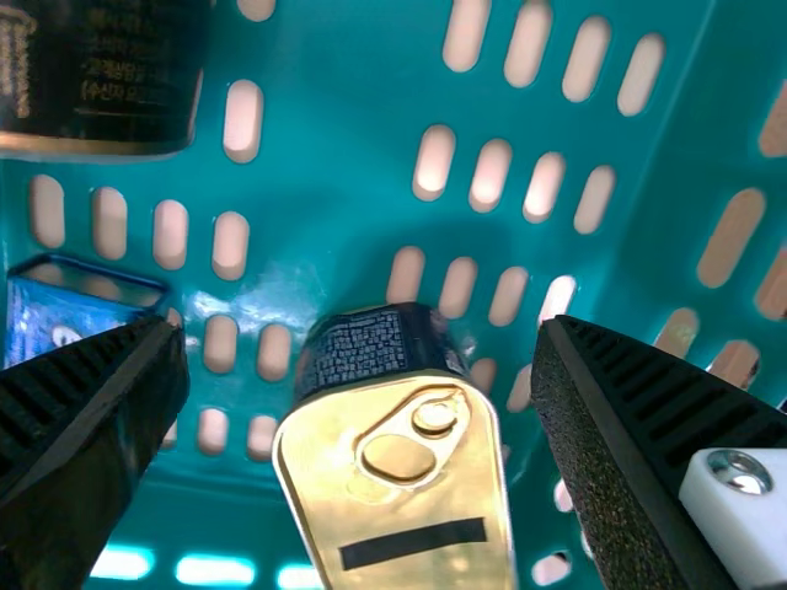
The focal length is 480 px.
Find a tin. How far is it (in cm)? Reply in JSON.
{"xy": [389, 466], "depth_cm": 12.4}
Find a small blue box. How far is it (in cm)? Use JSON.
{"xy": [64, 300], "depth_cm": 13.0}
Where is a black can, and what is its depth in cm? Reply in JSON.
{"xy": [102, 74], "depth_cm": 8.0}
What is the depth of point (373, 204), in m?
0.15
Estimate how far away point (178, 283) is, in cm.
15.1
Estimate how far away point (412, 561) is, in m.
0.14
